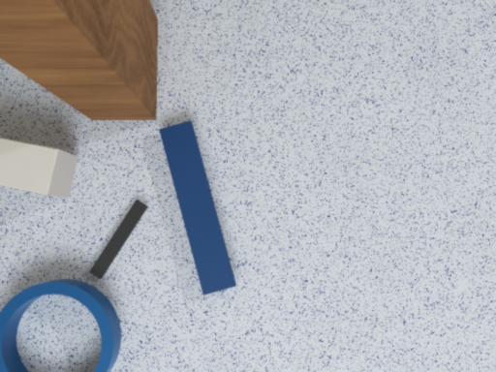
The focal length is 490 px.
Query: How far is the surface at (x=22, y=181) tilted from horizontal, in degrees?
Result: Approx. 0 degrees
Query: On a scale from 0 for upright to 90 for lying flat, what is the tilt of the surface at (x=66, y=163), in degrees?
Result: Approx. 0 degrees
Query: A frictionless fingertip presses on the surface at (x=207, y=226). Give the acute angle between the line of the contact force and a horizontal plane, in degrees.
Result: Approx. 90 degrees
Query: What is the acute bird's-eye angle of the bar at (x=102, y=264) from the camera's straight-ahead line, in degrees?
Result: Approx. 30 degrees
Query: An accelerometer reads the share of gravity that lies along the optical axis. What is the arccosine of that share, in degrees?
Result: Approx. 5 degrees
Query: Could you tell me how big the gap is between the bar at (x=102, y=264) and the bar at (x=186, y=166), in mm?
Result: Approx. 26 millimetres
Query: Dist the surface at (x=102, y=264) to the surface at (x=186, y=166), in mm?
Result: Approx. 105 millimetres
